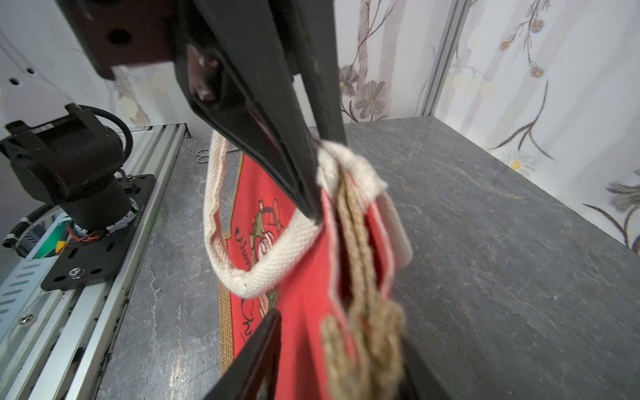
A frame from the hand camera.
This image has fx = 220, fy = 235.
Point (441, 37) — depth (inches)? The depth is 24 in.
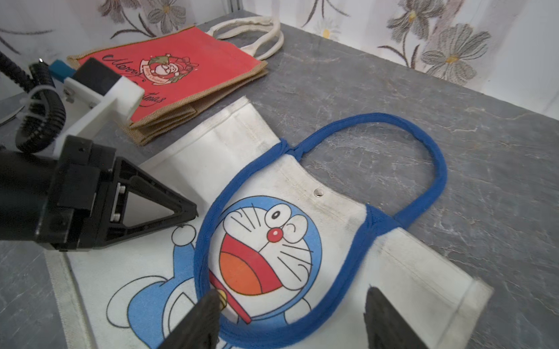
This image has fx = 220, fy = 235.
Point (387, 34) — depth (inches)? The depth is 19 in.
